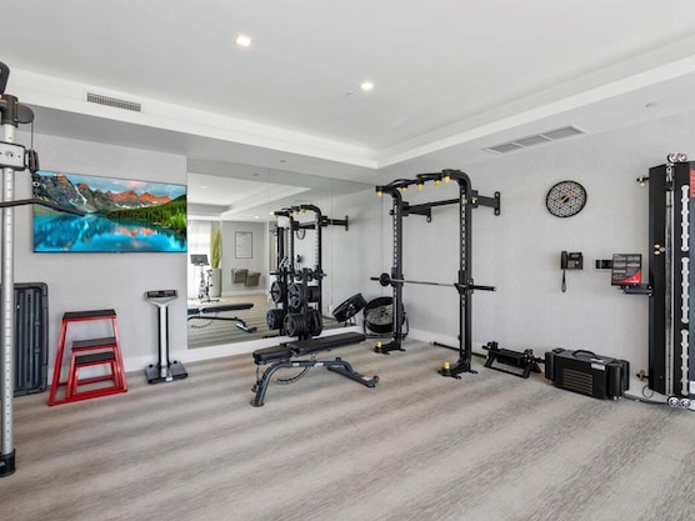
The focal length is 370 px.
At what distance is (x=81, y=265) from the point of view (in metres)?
3.90

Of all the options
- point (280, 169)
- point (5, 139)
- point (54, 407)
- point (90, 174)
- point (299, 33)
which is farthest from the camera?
point (280, 169)

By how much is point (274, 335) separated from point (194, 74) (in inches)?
137

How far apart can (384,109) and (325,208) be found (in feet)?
7.96

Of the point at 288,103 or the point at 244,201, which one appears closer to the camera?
the point at 288,103

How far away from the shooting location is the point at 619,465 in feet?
7.76

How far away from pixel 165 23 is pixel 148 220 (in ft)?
7.82

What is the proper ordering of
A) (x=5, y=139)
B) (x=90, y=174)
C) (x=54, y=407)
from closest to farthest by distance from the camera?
1. (x=5, y=139)
2. (x=54, y=407)
3. (x=90, y=174)

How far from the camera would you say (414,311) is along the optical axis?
599cm

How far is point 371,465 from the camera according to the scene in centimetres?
232

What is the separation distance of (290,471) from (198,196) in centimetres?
378

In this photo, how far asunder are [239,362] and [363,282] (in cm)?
271

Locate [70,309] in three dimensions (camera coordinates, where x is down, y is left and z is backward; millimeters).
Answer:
(520, 2945, -3834)

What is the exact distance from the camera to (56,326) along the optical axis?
3.76 m

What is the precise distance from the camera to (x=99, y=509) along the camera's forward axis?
6.24ft

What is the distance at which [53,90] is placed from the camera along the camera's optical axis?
3.15 metres

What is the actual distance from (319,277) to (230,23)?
3442 millimetres

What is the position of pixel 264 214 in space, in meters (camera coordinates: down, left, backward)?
(-0.68, 1.24, -5.40)

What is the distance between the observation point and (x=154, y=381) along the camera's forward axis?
376 centimetres

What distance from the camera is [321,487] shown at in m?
2.10

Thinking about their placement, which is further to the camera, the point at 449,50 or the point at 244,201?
the point at 244,201

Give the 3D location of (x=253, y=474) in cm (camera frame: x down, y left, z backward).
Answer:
(131, 58, -221)

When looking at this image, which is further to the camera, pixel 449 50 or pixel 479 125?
pixel 479 125
